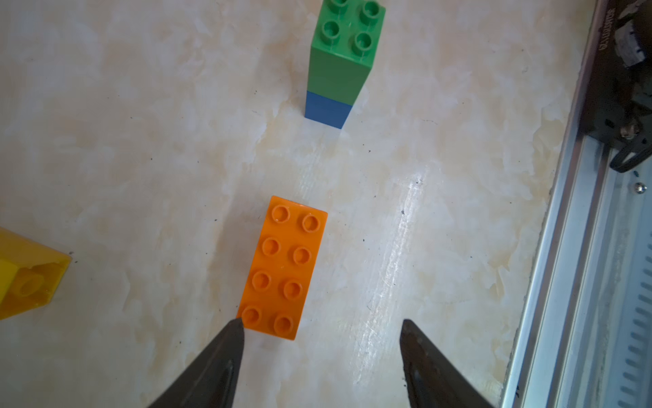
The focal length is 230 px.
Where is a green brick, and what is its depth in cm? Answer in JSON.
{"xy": [349, 23], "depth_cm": 11.2}
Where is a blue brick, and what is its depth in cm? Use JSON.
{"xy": [327, 111], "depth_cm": 16.5}
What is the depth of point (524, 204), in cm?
20.2
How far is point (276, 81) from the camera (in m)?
0.185
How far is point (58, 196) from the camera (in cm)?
16.2
